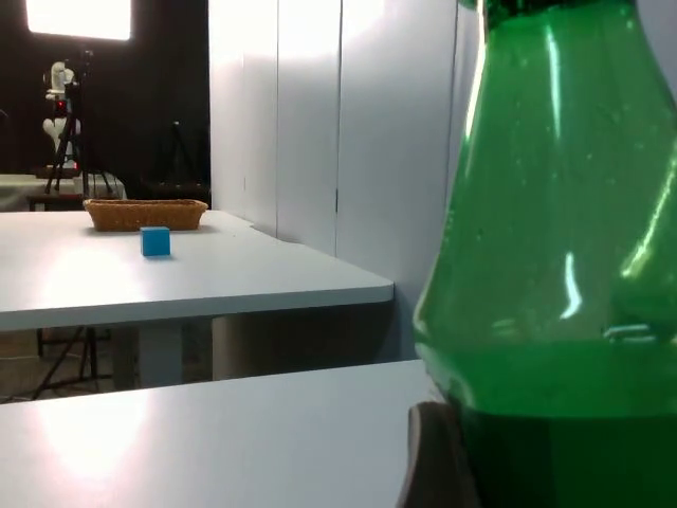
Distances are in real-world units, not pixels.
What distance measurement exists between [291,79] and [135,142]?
2.782m

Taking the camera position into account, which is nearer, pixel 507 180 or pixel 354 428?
pixel 507 180

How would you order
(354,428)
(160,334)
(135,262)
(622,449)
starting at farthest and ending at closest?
(135,262) > (160,334) > (354,428) > (622,449)

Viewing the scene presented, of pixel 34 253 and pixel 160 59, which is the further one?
pixel 160 59

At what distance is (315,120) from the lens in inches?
50.51

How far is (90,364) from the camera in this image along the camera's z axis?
2.824 m

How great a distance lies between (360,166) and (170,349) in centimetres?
43.2

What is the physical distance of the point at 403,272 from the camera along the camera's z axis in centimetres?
97.2

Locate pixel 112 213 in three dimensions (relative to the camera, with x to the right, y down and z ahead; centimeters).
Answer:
(-54.8, -14.5, 158.3)

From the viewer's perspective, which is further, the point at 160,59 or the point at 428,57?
the point at 160,59

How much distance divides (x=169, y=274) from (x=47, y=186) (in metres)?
2.764

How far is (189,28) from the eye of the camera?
3952 millimetres

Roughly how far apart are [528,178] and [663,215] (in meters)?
0.019

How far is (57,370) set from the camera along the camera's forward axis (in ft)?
9.098

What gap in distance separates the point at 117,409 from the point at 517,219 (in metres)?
0.470

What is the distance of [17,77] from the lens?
12.043 ft

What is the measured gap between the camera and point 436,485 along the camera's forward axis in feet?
0.277

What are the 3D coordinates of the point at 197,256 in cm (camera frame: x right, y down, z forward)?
(-26.7, -3.0, 123.2)

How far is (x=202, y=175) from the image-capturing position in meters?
4.158

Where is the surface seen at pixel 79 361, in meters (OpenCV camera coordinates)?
(-1.141, 0.395, 2.882)

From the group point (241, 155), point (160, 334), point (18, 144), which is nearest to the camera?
point (160, 334)

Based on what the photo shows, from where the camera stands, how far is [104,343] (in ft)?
9.737

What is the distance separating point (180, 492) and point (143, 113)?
3.849 meters
